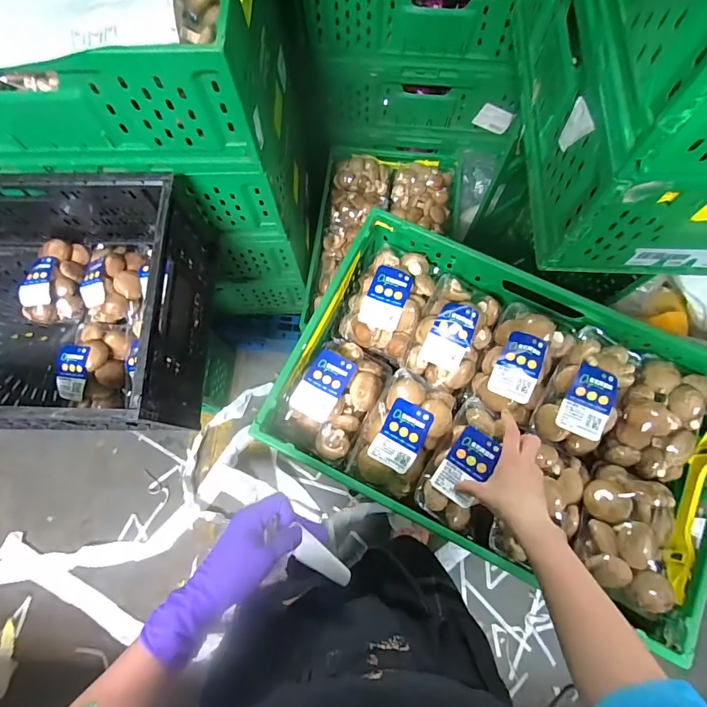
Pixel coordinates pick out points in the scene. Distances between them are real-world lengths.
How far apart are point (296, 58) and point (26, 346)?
84.1 cm

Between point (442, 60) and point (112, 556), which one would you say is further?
point (112, 556)

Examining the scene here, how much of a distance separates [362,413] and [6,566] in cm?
135.0

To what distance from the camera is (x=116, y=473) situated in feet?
4.272

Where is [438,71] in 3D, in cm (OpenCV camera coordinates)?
(20.4, -68.0, 99.1)

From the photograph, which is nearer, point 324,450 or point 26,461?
point 324,450

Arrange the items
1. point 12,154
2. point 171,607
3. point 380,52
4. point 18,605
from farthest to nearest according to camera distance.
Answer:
point 18,605, point 380,52, point 12,154, point 171,607

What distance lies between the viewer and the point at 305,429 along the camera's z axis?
1.943 feet

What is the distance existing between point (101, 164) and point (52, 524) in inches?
45.76

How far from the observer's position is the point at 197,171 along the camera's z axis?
26.98 inches

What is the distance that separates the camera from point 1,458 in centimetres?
133.7

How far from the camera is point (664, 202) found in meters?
0.500

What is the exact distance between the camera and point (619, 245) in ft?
1.906

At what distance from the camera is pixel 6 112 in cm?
58.6

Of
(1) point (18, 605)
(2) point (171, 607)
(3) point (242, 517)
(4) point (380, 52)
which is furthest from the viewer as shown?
(1) point (18, 605)

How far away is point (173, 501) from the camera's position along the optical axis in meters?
1.250

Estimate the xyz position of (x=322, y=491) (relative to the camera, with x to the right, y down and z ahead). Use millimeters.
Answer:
(-94, 414, 1237)

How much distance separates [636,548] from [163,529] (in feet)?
3.952

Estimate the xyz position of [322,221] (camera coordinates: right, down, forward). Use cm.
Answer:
(-8.5, -36.2, 112.5)

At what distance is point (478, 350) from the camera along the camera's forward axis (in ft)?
2.067

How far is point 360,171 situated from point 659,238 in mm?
812

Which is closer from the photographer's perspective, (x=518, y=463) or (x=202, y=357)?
(x=518, y=463)

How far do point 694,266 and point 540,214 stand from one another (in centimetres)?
23.8
